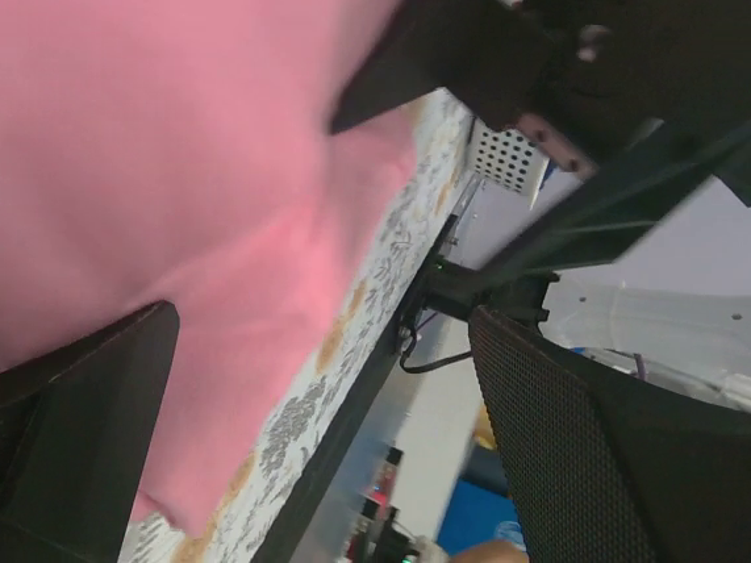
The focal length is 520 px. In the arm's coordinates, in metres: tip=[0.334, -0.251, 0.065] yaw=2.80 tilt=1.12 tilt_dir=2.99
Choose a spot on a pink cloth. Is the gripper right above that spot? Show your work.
Pink cloth: at (124, 90)
Where the gripper would land: (222, 279)
Offset right in the picture ≈ -0.016 m
Offset up in the picture ≈ 0.066 m
Picture right, in the arm's axes = (cos(yaw), sin(yaw)) = (cos(2.80), sin(2.80)) = (-0.942, 0.335)
Picture up, in the arm's axes = (-sin(yaw), cos(yaw)) = (-0.335, -0.942)
Move = offset right × picture right + offset up × picture up = -0.016 × (-0.942, 0.335) + 0.066 × (-0.335, -0.942) = (-0.007, -0.068) m
Target = tip + move = (0.334, -0.251) + (-0.007, -0.068) = (0.327, -0.319) m
Distance to move = √((-0.007)² + (-0.068)²) = 0.068 m
Lined up (within 0.02 m)? 0.068 ≥ 0.02, so no
